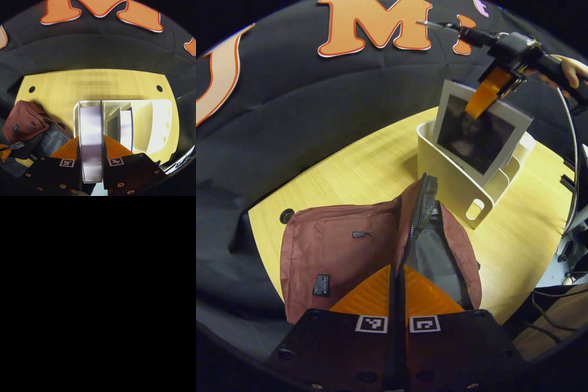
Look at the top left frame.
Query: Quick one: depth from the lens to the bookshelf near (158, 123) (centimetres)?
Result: 24.8 centimetres
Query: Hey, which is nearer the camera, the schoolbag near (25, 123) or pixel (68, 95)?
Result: The schoolbag near (25, 123)
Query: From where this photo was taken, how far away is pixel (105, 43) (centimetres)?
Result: 27.2 centimetres
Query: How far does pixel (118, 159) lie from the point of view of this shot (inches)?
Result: 2.5 inches
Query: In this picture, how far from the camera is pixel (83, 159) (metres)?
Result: 0.090 metres
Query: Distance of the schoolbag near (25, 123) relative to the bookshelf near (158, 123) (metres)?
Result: 0.537 metres
